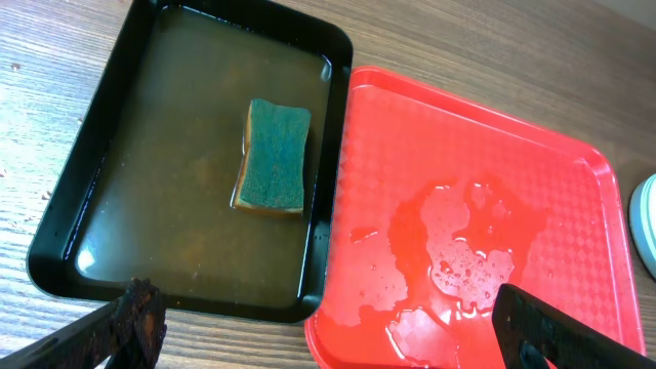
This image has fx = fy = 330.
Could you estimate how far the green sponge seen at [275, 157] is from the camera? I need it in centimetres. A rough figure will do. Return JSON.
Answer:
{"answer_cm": 27}
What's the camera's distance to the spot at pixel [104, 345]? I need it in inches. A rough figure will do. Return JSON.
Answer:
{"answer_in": 3}
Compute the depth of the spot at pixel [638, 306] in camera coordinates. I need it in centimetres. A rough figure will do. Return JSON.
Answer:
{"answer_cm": 39}
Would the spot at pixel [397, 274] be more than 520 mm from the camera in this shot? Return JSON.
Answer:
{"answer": false}
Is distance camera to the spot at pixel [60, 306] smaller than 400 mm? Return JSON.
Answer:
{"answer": true}
